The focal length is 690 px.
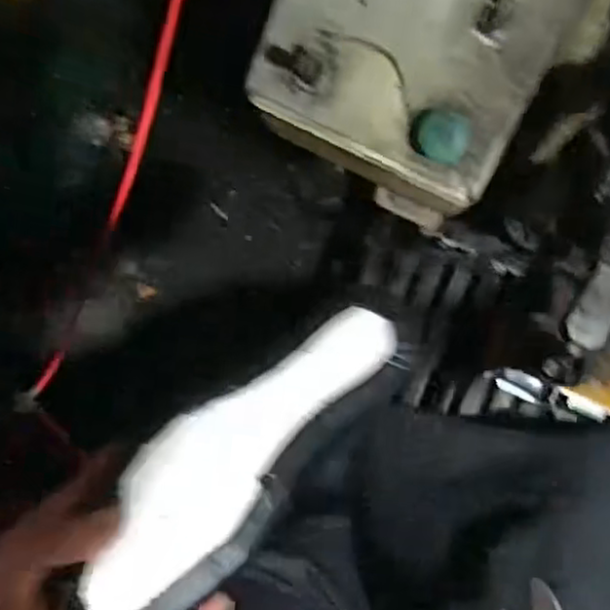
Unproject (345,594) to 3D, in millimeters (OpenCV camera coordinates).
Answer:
(33, 227, 503)

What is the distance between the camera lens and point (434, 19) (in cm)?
63.1

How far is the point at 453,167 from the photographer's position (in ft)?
2.061

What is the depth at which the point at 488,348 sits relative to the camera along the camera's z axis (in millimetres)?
1142

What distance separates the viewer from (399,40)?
63.6 centimetres

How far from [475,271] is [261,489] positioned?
84.9cm

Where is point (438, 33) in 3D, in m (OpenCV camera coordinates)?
(0.117, -0.227, 0.631)

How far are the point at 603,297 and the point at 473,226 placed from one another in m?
0.551

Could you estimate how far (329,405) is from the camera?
41.8cm

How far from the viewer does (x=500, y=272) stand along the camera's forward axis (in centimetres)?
114.2

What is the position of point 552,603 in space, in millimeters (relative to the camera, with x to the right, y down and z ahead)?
(154, 186, 397)

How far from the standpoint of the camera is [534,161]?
1109 mm

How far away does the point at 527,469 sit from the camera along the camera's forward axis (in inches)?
23.34

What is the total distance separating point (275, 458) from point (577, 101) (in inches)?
34.54

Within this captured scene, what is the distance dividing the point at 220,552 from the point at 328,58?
0.436m

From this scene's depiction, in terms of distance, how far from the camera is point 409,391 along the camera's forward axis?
116.0cm
